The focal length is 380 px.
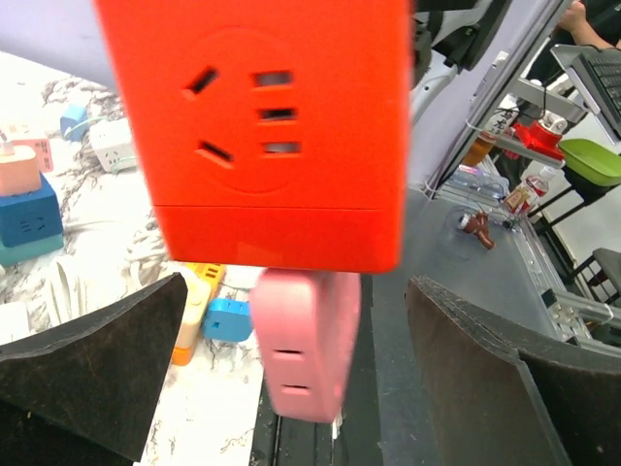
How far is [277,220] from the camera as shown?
0.266ft

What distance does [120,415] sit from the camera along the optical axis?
0.332 feet

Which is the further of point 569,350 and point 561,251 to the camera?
point 561,251

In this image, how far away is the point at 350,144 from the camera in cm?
7.0

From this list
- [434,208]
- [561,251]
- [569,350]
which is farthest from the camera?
[561,251]

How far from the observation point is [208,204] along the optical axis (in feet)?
0.273

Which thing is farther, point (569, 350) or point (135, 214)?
point (135, 214)

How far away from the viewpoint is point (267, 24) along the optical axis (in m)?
0.064

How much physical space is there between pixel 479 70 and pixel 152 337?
0.805 m

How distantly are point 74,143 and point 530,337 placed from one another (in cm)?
72.4

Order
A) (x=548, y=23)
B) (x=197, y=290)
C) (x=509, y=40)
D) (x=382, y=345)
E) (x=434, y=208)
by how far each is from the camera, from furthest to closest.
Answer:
(x=434, y=208)
(x=509, y=40)
(x=548, y=23)
(x=382, y=345)
(x=197, y=290)

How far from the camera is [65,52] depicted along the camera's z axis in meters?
0.747

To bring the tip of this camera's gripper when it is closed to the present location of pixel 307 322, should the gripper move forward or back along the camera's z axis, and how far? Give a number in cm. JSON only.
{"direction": "back", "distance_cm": 6.0}

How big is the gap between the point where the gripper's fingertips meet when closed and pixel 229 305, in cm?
28.4

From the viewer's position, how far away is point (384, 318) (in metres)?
0.586

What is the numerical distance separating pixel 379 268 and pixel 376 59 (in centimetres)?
4.1

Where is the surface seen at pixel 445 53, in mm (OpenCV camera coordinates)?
(166, -230, 473)

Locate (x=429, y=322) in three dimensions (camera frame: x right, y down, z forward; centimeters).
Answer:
(3.7, 2.7, 12.1)

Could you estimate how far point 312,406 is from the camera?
0.338 ft

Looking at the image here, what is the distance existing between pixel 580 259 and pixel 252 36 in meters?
2.991

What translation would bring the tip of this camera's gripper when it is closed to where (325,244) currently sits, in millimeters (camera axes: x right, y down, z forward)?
(9, -17, -68)

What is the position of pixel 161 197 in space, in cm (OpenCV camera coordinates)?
(-3.4, -0.9, 8.6)

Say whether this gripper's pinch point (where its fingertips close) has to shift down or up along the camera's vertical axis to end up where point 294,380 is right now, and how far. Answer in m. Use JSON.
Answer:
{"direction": "down", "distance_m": 0.018}

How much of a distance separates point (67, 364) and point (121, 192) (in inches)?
22.41

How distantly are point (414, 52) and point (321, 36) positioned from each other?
24.2 cm

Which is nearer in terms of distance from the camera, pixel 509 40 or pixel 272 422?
pixel 272 422

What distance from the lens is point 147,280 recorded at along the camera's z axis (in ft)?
1.403
